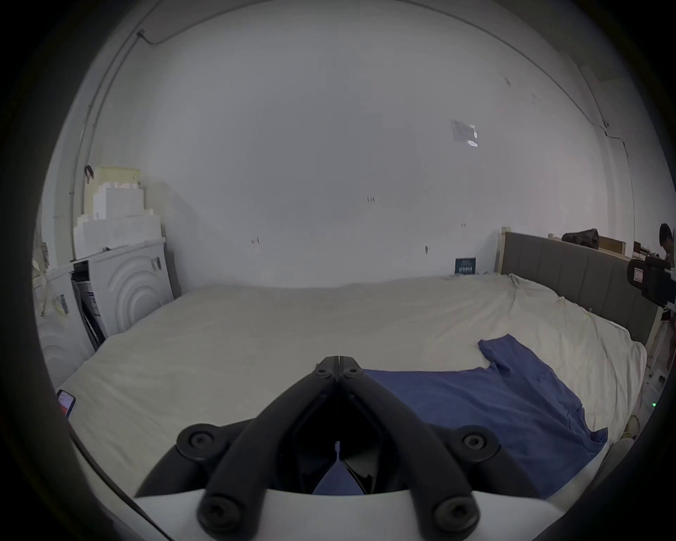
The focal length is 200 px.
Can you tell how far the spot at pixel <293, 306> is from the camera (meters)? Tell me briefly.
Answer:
0.802 m from the camera.
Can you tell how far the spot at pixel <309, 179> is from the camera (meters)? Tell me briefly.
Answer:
0.973 m from the camera.
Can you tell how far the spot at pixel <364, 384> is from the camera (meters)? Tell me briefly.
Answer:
0.079 m from the camera.
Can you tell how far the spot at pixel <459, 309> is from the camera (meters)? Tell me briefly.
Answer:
0.678 m from the camera.
